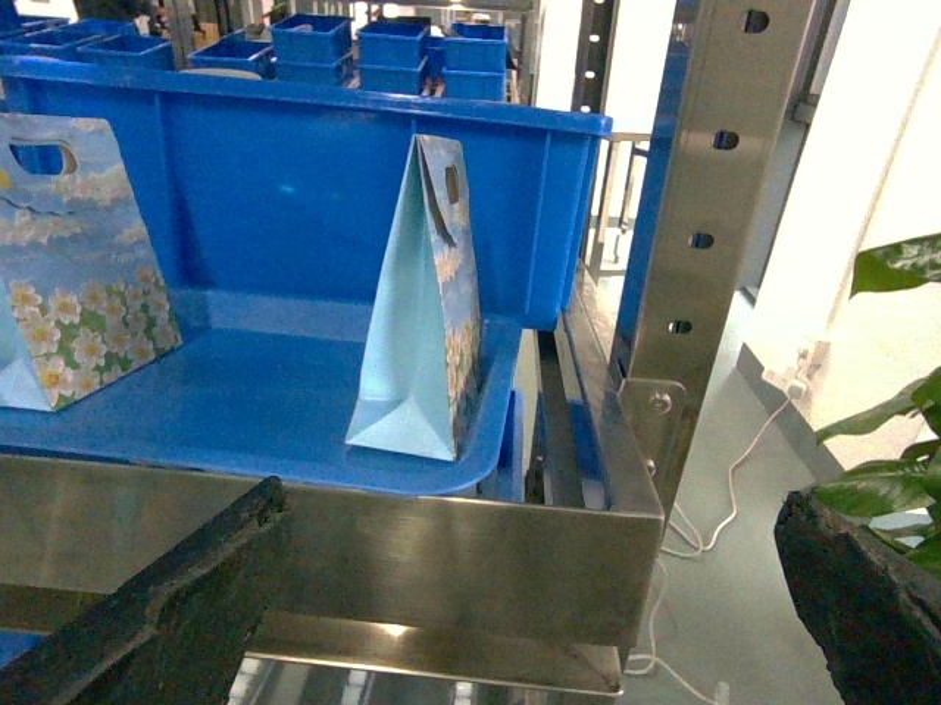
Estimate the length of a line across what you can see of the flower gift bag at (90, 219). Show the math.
Physical size ≈ 17.2 cm
Edges: (90, 118), (90, 394)
Size in the image = 394 - 118 = 276 px
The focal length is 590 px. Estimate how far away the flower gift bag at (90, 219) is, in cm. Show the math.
Distance from the camera = focal length × physical size / size in the image = 590 × 17.2 / 276 = 36.8 cm
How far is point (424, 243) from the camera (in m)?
0.268
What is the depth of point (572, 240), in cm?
48.1
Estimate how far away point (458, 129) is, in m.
0.428
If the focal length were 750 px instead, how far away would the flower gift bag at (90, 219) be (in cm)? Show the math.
Distance from the camera = focal length × physical size / size in the image = 750 × 17.2 / 276 = 46.7 cm
